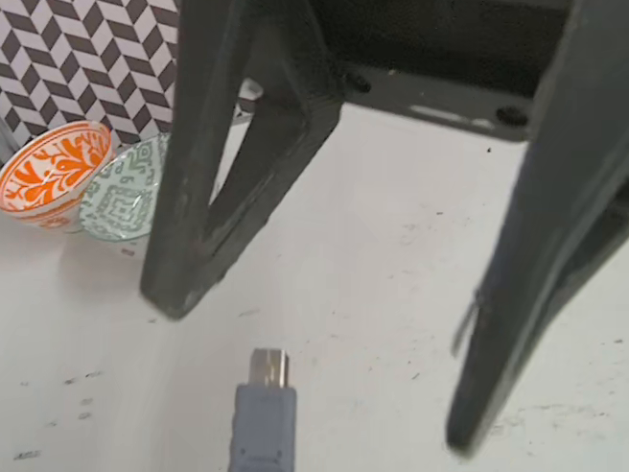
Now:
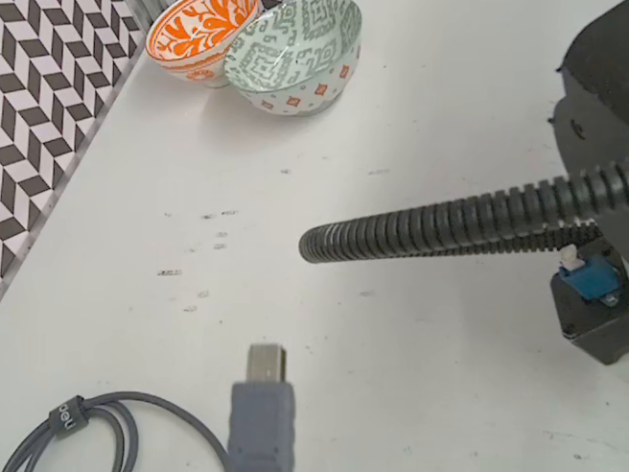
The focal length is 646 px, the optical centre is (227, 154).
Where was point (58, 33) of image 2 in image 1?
out of view
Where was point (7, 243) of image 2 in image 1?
out of view
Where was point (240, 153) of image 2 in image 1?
[102, 304]
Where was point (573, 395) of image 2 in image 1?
out of view
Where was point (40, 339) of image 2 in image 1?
out of view
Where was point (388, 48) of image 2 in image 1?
hidden
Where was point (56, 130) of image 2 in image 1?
out of view
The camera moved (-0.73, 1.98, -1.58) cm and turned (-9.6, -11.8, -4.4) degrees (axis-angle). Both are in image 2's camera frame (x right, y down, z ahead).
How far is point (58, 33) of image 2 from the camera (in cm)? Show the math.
Same point in image 1: out of view, so can't triangulate
Depth by eye ≈ 64.4 cm
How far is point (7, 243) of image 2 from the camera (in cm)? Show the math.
Same point in image 1: out of view, so can't triangulate
Depth by eye ≈ 57.0 cm
